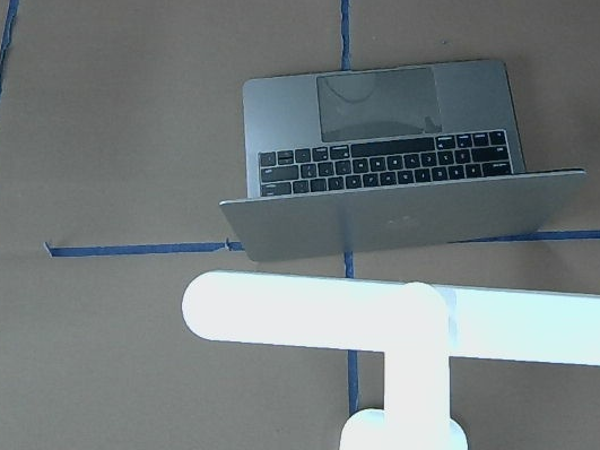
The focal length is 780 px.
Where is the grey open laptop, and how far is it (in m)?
(309, 176), 0.852 m
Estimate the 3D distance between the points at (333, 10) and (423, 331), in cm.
57.9
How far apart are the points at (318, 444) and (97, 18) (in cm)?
55.3
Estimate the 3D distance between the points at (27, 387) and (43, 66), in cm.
36.7
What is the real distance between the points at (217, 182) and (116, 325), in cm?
17.9
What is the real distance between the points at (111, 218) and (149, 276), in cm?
8.1
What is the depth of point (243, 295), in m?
0.467
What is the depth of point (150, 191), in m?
0.849
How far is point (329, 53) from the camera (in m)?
0.928
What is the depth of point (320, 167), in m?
0.857
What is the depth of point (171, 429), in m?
0.750
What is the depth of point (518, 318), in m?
0.465
